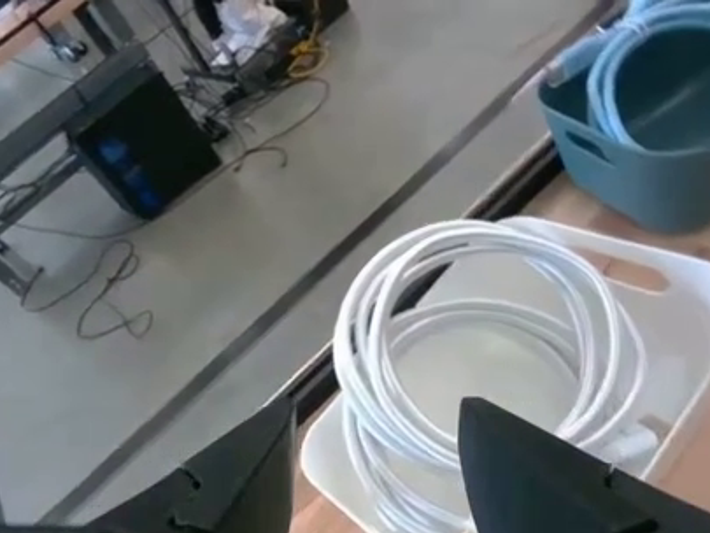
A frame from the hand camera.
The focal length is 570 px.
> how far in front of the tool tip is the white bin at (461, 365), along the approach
Looks like 18.9 cm.
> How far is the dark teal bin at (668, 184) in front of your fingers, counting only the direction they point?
Something like 24.7 cm.
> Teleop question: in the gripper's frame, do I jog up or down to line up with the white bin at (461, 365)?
To aim directly at the white bin at (461, 365), the end effector must shift, in its own frame, down.
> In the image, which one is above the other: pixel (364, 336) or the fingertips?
Pixel (364, 336) appears above the fingertips in the image.
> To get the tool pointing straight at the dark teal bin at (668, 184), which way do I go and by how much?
Roughly 19.6 cm to the right and 1.7 cm up.
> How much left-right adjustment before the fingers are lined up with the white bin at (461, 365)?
6.7 cm to the right, roughly.
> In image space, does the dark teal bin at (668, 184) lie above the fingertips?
Yes.
